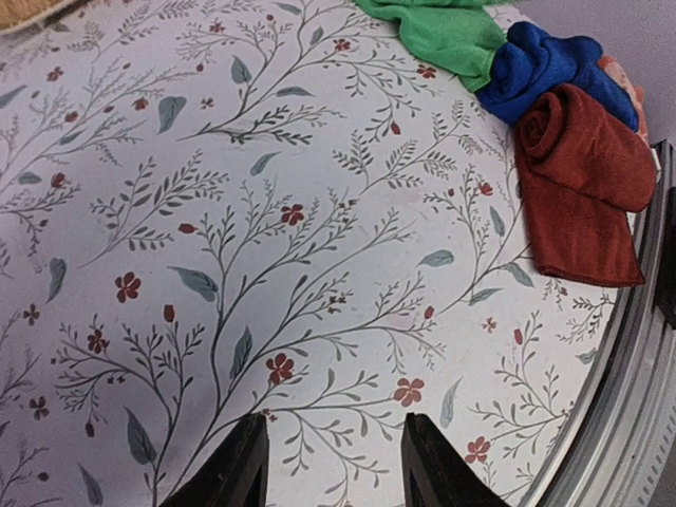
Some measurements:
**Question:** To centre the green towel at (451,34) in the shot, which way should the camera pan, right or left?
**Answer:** right

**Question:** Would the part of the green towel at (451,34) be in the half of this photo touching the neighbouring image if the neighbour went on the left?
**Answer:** no

